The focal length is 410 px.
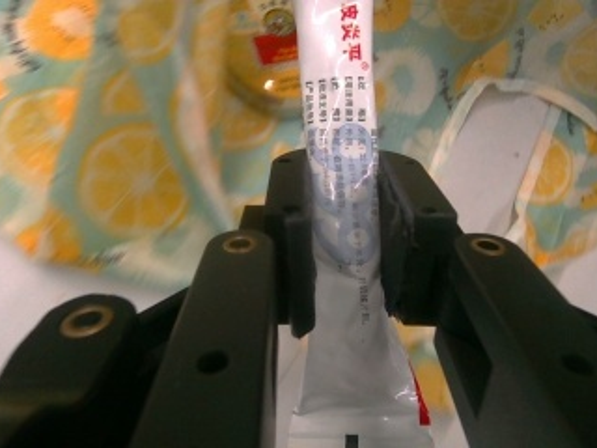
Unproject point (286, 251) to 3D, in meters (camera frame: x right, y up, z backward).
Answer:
(-0.002, -0.005, -0.080)

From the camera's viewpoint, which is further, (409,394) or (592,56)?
(592,56)

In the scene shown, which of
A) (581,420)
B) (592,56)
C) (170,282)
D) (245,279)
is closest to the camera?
(581,420)

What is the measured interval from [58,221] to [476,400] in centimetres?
17.0

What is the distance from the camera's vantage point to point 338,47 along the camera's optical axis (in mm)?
89

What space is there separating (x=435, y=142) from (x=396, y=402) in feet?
0.584

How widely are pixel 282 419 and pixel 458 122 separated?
18.5cm

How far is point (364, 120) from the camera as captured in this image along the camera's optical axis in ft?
0.293

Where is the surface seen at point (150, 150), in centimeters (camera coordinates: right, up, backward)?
(-6.2, 3.1, -17.3)

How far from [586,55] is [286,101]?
0.600ft

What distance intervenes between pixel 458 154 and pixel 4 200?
0.236 metres

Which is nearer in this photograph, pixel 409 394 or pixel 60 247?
pixel 409 394

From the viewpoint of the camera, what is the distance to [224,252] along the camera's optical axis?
7.5 cm

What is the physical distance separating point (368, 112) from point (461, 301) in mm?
45

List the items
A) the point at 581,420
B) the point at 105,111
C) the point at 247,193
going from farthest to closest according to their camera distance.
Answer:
the point at 247,193
the point at 105,111
the point at 581,420

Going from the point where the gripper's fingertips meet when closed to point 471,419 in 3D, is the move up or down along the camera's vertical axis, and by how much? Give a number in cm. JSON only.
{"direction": "down", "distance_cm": 3.8}

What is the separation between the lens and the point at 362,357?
91 millimetres

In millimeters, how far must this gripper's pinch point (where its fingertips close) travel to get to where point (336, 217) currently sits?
17

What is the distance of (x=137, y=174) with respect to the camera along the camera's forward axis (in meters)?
0.176

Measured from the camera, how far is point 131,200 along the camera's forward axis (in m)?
0.178

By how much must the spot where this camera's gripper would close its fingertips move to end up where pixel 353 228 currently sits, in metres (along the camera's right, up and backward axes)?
(0.003, -0.006, 0.017)

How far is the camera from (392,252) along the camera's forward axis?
86mm

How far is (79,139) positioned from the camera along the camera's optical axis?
0.170 meters

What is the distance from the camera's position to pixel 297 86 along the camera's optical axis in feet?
0.676

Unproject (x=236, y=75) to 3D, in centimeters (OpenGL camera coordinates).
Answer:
(-3.2, 7.6, -20.7)

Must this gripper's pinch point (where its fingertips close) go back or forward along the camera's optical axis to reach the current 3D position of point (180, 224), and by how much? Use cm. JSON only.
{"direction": "forward", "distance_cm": 8.0}

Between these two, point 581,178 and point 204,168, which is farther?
point 581,178
